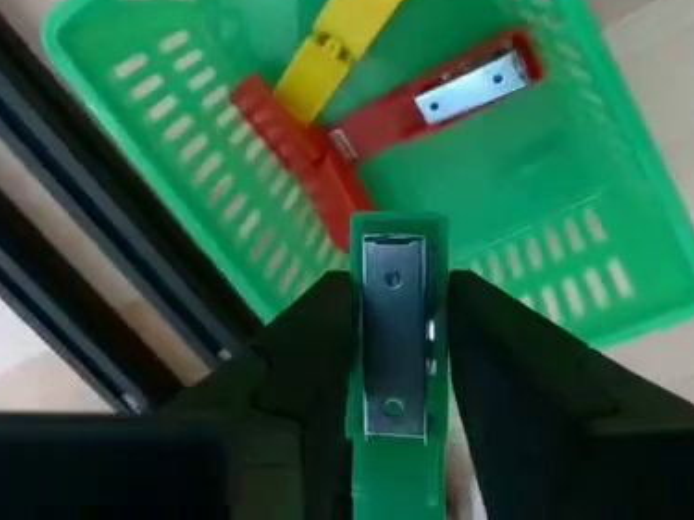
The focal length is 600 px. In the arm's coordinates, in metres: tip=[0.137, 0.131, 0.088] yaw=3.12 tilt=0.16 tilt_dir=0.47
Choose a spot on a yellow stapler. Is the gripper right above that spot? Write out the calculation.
Yellow stapler: pixel (345, 12)
Spot straight below the gripper: (395, 297)
Offset right in the picture ≈ -0.021 m
Offset up in the picture ≈ 0.040 m
Picture right, in the arm's axes = (cos(yaw), sin(yaw)) = (cos(3.12), sin(3.12)) = (-1.000, 0.022)
Picture up, in the arm's axes = (-sin(yaw), cos(yaw)) = (-0.022, -1.000)
Move = offset right * picture right + offset up * picture up = -0.021 * (-1.000, 0.022) + 0.040 * (-0.022, -1.000) = (0.020, -0.040) m
Target = tip + move = (0.137, 0.131) + (0.020, -0.040) = (0.157, 0.091) m
Distance to move = sqrt(0.020^2 + (-0.040)^2) = 0.045 m
Lined up (within 0.02 m)? 0.045 >= 0.02, so no
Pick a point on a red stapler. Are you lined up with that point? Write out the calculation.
Red stapler: pixel (437, 104)
Spot straight below the gripper: (395, 297)
Offset right in the picture ≈ 0.008 m
Offset up in the picture ≈ 0.012 m
Picture right, in the arm's axes = (cos(yaw), sin(yaw)) = (cos(3.12), sin(3.12)) = (-1.000, 0.022)
Picture up, in the arm's axes = (-sin(yaw), cos(yaw)) = (-0.022, -1.000)
Move = offset right * picture right + offset up * picture up = 0.008 * (-1.000, 0.022) + 0.012 * (-0.022, -1.000) = (-0.008, -0.012) m
Target = tip + move = (0.137, 0.131) + (-0.008, -0.012) = (0.129, 0.119) m
Distance to move = sqrt((-0.008)^2 + (-0.012)^2) = 0.014 m
Lined up (within 0.02 m)? 0.014 < 0.02, so yes
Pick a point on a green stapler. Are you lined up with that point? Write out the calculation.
Green stapler: pixel (395, 298)
Spot straight below the gripper: (395, 297)
Offset right in the picture ≈ 0.001 m
Offset up in the picture ≈ 0.007 m
Picture right, in the arm's axes = (cos(yaw), sin(yaw)) = (cos(3.12), sin(3.12)) = (-1.000, 0.022)
Picture up, in the arm's axes = (-sin(yaw), cos(yaw)) = (-0.022, -1.000)
Move = offset right * picture right + offset up * picture up = 0.001 * (-1.000, 0.022) + 0.007 * (-0.022, -1.000) = (-0.001, -0.007) m
Target = tip + move = (0.137, 0.131) + (-0.001, -0.007) = (0.136, 0.124) m
Distance to move = sqrt((-0.001)^2 + (-0.007)^2) = 0.007 m
Lined up (within 0.02 m)? 0.007 < 0.02, so yes
